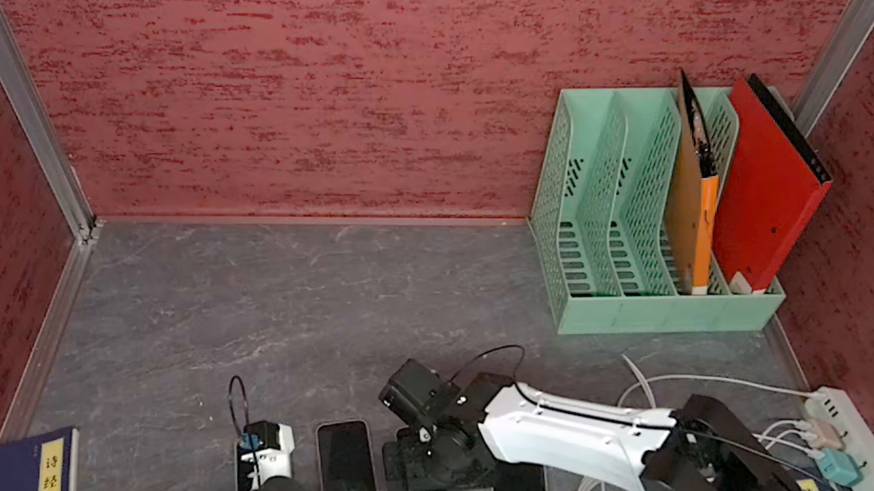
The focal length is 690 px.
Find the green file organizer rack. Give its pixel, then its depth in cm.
(609, 238), 117.5 cm
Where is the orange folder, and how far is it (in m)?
(696, 217), 0.913 m
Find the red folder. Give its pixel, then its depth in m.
(756, 228), 0.950 m
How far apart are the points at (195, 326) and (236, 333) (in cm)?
6.9
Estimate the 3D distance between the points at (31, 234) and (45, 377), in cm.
23.9
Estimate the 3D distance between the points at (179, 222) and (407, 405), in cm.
68.0
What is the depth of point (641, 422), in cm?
54.4
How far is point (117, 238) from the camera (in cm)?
120.6
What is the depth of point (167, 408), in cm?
99.8
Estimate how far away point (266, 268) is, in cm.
118.0
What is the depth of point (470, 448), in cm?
67.6
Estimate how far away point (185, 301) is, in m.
1.125
